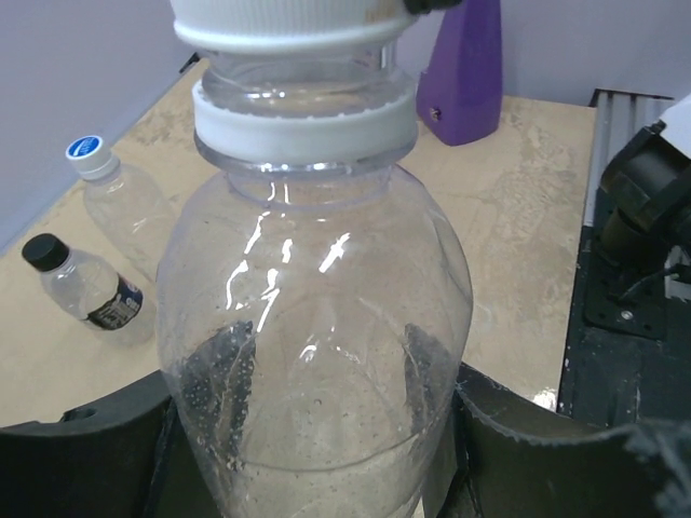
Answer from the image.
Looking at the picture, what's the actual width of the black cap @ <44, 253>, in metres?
0.032

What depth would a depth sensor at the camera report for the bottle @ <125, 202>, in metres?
0.357

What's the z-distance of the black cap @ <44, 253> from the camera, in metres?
0.345

